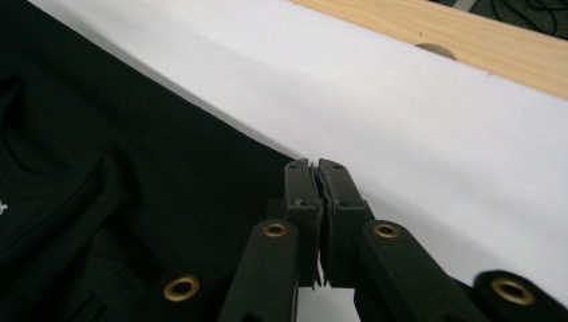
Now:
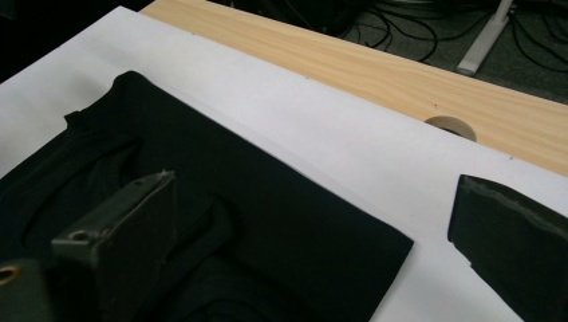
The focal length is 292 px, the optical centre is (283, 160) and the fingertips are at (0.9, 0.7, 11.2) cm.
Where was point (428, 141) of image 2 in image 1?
[413, 61]
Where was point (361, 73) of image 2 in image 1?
[348, 3]
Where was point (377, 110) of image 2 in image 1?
[364, 33]
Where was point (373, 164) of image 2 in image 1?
[360, 81]
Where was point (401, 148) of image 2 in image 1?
[387, 67]
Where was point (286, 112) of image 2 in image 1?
[273, 34]
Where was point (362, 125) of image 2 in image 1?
[350, 46]
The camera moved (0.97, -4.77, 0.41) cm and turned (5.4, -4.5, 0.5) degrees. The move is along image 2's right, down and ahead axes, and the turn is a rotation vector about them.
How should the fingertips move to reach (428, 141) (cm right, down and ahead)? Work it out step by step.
Match in image 1: (413, 61)
Lens distortion: small
Corrected for the turn = (413, 61) rotated by (-5.4, 4.5, -0.5) degrees = (437, 86)
Shift in y = 86 - 141 = -55 px
Pixels from centre = 86 - 160 = -74 px
Depth = (focal length · move down - pixels from centre · move ahead) / shift = (292 · (-4.77) - (-74) · 0.41) / (-55) = (-1392.84 - (-30.34)) / (-55) = -1362.5 / (-55) = 24.8 cm
Right of the camera = (x - centre x) · depth / focal length = (428 - 283) · 24.8 / 292 = 12.3 cm
Down from the camera = (y - centre y) · depth / focal length = (141 - 160) · 24.8 / 292 = -1.6 cm
From the fingertips = (right, down, depth) - fingertips = (12.3, -1.6, 24.8) - (0.9, 0.7, 11.2) = (11.4, -2.3, 13.6) cm
Is that point where the fingertips would close? no
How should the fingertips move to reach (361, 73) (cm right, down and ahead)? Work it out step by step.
Match in image 1: (348, 3)
Lens distortion: small
Corrected for the turn = (348, 3) rotated by (-5.4, 4.5, -0.5) degrees = (368, 34)
Shift in y = 34 - 73 = -39 px
Pixels from centre = 34 - 160 = -126 px
Depth = (focal length · move down - pixels from centre · move ahead) / shift = (292 · (-4.77) - (-126) · 0.41) / (-39) = (-1392.84 - (-51.66)) / (-39) = -1341.18 / (-39) = 34.4 cm
Right of the camera ≈ 9.1 cm
Down from the camera ≈ -10.4 cm
From the fingertips = (right, down, depth) - fingertips = (9.1, -10.4, 34.4) - (0.9, 0.7, 11.2) = (8.2, -11.1, 23.2) cm
Is that point where the fingertips would close? no
